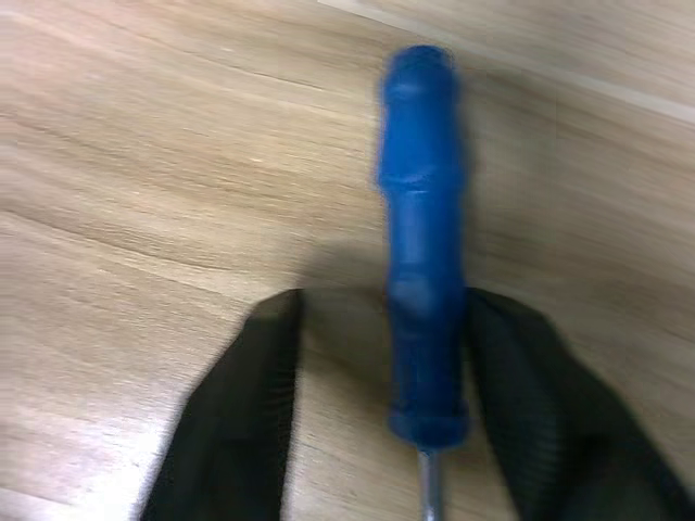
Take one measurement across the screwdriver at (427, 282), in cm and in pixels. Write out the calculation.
Physical size ≈ 1.7 cm
Edge pixels: (386, 283), (463, 282)
Size in pixels = √((463 - 386)² + (283 - 282)²) = 77 px
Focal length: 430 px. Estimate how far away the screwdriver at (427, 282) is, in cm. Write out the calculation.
Distance = focal length · physical size / size in pixels = 430 · 1.7 / 77 = 9.5 cm
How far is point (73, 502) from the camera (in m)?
0.100
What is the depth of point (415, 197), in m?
0.088
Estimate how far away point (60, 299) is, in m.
0.103
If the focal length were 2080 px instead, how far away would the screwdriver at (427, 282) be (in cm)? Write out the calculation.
Distance = focal length · physical size / size in pixels = 2080 · 1.7 / 77 = 45.9 cm
